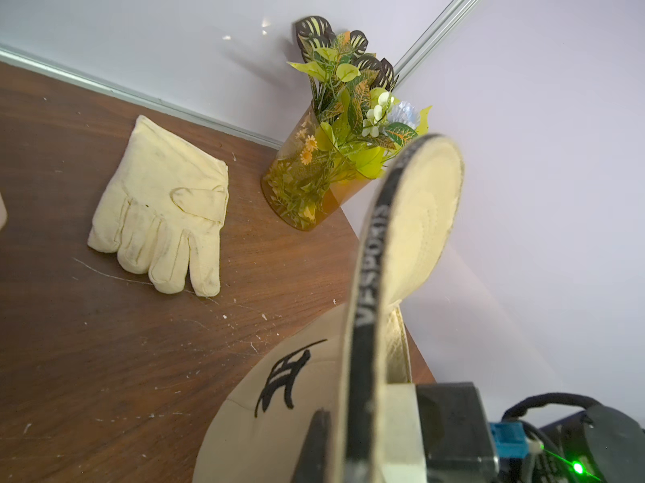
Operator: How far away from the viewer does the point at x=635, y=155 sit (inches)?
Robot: About 18 in
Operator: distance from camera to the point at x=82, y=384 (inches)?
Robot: About 9 in
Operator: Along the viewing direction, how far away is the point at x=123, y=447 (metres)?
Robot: About 0.21 m
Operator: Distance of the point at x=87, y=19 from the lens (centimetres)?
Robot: About 35 cm
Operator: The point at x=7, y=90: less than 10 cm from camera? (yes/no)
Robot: No
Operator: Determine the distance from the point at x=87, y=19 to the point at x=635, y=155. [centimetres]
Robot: About 82 cm
